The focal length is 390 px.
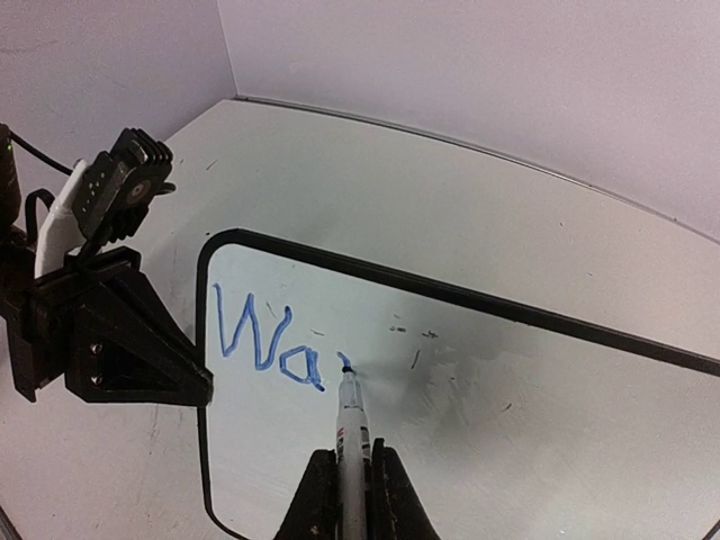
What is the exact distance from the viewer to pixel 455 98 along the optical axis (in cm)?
53.0

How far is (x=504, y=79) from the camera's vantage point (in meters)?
0.467

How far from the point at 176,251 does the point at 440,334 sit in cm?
38.4

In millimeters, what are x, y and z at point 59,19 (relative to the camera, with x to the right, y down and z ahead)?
(-409, -353, 353)

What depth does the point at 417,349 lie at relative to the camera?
14.1 cm

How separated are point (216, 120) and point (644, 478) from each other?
29.04 inches

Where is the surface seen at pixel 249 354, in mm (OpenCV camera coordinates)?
(-45, 37, 165)

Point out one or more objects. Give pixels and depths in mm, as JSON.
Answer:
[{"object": "marker", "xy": [350, 416], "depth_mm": 113}]

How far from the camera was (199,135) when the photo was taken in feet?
2.006

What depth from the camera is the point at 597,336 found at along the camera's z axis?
119 millimetres

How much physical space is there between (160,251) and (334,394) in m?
0.365

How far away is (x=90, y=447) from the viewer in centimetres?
28.0

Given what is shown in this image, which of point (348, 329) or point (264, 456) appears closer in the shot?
point (348, 329)

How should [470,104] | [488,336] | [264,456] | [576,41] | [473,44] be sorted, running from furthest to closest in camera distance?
[470,104], [473,44], [576,41], [264,456], [488,336]

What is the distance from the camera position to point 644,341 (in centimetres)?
11.5

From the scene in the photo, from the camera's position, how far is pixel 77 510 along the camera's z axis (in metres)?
0.240

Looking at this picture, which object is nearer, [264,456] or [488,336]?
[488,336]

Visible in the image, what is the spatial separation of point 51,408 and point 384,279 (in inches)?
15.27
